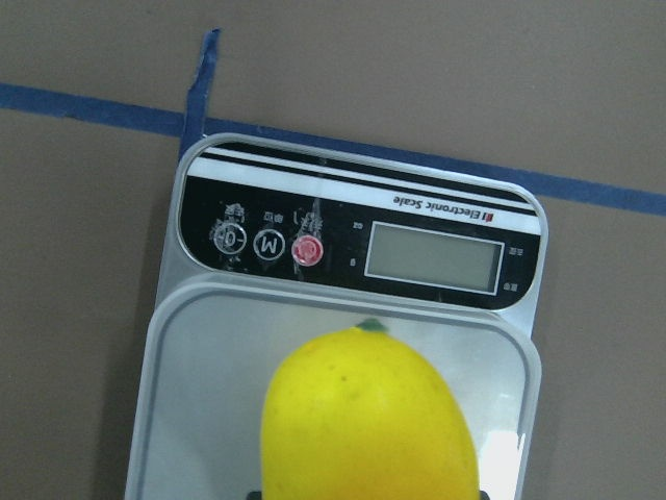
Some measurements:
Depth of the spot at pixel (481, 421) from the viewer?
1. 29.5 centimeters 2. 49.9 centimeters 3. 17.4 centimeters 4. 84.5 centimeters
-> 3.
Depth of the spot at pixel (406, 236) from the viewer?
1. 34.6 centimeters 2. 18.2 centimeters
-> 2.
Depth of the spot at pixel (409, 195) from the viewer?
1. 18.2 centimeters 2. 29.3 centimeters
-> 1.
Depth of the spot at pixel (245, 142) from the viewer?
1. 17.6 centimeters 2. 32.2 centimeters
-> 1.
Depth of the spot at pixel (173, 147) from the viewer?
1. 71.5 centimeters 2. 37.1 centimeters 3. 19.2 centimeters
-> 3.
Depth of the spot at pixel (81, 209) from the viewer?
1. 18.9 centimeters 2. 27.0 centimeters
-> 1.
